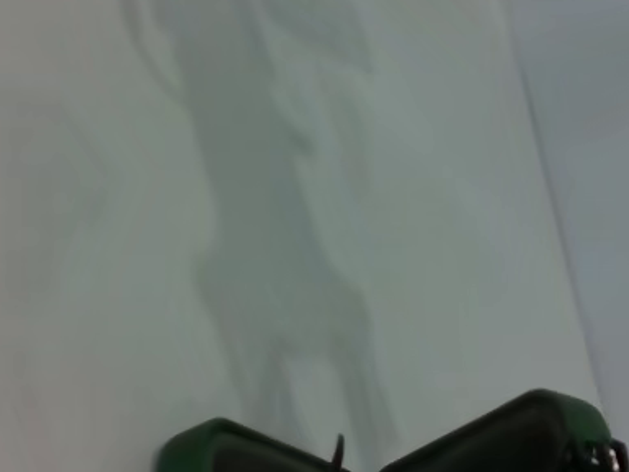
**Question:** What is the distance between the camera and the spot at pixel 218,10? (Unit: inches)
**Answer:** 12.1

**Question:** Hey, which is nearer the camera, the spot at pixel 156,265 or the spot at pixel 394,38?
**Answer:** spot at pixel 156,265

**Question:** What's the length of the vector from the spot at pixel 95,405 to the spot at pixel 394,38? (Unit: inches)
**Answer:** 11.0

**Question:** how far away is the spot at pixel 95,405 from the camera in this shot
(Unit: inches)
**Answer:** 7.8

